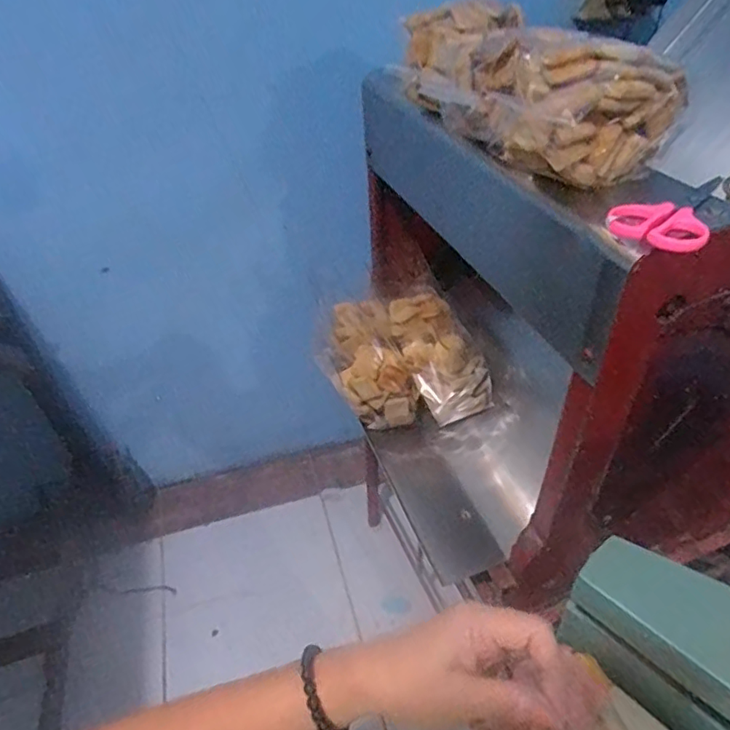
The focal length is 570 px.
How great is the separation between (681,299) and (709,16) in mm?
580

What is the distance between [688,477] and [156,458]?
3.890ft

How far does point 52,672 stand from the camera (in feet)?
3.467

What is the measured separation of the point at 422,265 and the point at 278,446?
0.782 meters

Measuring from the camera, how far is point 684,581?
42.2 cm

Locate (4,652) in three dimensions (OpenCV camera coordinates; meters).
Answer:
(-0.655, 0.522, 1.040)

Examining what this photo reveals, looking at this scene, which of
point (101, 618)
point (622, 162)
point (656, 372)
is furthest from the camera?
point (101, 618)

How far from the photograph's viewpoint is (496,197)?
76.3cm

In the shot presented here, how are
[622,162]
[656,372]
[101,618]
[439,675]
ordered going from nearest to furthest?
[439,675] → [622,162] → [656,372] → [101,618]

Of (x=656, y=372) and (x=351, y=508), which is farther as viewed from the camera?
(x=351, y=508)

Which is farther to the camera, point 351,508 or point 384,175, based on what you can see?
point 351,508

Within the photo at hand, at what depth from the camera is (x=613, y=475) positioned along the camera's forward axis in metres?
0.604

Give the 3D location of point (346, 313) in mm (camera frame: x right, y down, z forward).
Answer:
(-30, -85, 936)

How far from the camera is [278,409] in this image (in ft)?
4.850

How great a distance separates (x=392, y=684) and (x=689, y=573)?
9.58 inches

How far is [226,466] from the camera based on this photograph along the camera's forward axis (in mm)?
1513

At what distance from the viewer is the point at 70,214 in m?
1.020

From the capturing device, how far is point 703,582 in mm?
417

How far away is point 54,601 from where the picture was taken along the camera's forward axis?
4.209 ft

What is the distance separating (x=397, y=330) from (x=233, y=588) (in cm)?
80.2

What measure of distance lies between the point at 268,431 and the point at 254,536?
265 mm

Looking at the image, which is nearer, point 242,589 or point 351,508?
point 242,589

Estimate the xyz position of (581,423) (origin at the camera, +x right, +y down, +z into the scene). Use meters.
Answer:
(0.197, 0.054, 0.518)
